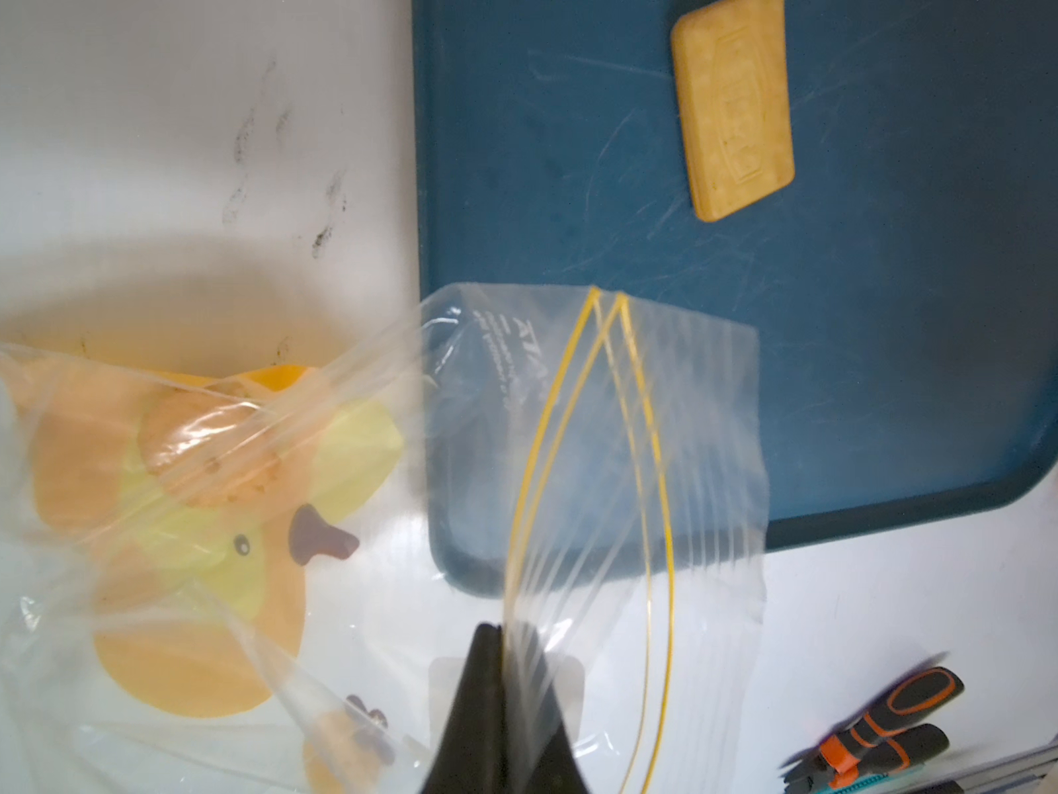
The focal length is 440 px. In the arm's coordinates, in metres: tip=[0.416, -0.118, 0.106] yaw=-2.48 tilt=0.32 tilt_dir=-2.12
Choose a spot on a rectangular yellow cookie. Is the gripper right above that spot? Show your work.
Rectangular yellow cookie: pixel (727, 40)
Where the gripper would land: (441, 456)
Error right in the picture ≈ 0.090 m
Error up in the picture ≈ 0.127 m
Picture right, in the arm's axes = (cos(yaw), sin(yaw)) = (cos(-2.48), sin(-2.48)) = (-0.789, -0.614)
Picture up, in the arm's axes = (-sin(yaw), cos(yaw)) = (0.614, -0.789)
Move = error right × picture right + error up × picture up = 0.090 × (-0.789, -0.614) + 0.127 × (0.614, -0.789) = (0.007, -0.155) m
Goal = tip + move = (0.416, -0.118) + (0.007, -0.155) = (0.423, -0.273) m
Length of the move = √(0.007² + (-0.155)²) = 0.155 m
Lined up (within 0.02 m)? 0.155 ≥ 0.02, so no
